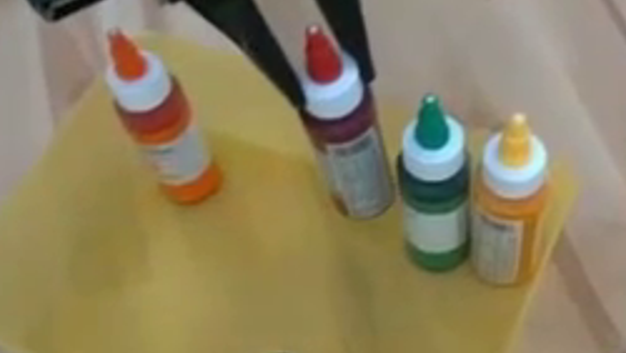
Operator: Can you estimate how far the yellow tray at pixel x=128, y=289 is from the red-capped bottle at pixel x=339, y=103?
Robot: 176 millimeters
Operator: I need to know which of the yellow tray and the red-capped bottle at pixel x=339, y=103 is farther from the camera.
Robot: the yellow tray
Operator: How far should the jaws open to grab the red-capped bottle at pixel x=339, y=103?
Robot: 31 millimeters
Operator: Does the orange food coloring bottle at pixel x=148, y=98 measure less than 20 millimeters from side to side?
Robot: no
